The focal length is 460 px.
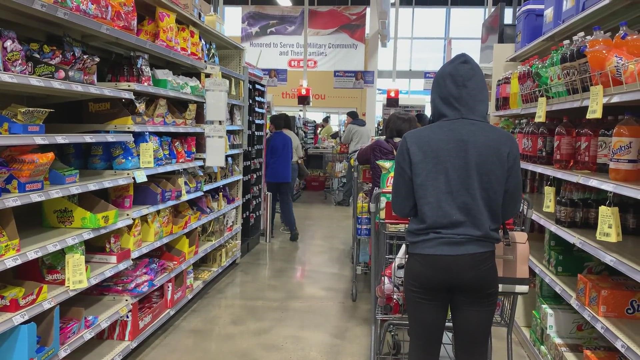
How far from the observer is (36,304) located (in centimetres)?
223

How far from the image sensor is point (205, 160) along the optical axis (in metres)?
4.14

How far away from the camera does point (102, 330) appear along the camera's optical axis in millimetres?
3090

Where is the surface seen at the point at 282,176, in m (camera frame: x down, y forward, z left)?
(-0.05, 6.41, 0.53)

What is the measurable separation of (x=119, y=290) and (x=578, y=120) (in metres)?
3.48

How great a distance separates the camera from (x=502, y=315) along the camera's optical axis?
2568 mm

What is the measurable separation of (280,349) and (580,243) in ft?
6.95

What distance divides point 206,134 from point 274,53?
419 inches

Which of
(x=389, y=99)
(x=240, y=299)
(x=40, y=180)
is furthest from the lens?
(x=389, y=99)

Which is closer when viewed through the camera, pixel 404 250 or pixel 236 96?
pixel 404 250

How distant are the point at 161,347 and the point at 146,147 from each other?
1453mm

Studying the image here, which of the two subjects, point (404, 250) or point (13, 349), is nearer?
point (13, 349)

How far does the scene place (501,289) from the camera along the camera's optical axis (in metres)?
2.19

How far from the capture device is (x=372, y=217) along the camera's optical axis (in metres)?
2.72

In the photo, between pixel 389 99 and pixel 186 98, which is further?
pixel 389 99

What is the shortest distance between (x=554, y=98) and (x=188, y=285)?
3219 mm

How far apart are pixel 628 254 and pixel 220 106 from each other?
318 cm

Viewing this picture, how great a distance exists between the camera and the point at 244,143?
18.2 ft

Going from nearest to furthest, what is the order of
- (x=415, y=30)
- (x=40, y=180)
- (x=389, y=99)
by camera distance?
1. (x=40, y=180)
2. (x=389, y=99)
3. (x=415, y=30)

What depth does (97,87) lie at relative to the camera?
2545 mm

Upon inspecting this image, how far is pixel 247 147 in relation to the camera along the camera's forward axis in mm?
5723

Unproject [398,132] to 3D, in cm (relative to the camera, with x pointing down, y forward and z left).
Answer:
(-45, 432, -74)

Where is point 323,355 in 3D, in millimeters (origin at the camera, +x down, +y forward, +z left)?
(1261, 3279, -23)
